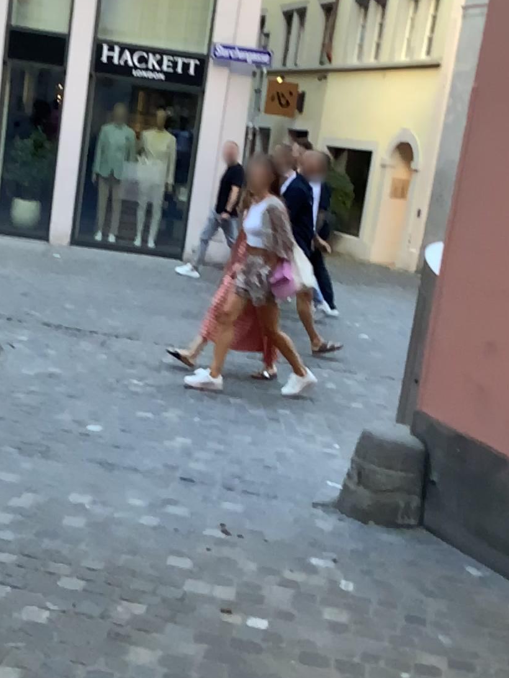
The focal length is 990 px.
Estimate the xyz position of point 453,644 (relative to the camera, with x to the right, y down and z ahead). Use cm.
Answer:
(65, 100, 333)

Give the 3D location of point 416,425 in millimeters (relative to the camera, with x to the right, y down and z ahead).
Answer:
(746, 401, 4650)

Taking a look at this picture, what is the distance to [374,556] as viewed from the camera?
13.4 ft

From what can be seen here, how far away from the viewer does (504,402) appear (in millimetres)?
4113

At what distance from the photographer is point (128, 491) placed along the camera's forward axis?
4383mm

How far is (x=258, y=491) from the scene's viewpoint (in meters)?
4.69

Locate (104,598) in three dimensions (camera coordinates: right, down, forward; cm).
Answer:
(-49, 84, 322)

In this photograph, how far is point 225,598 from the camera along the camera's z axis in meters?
3.38

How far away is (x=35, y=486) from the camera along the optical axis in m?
4.22

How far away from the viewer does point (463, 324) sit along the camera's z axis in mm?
4400

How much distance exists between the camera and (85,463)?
4.68m

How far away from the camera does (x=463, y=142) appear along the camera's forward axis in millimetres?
4402
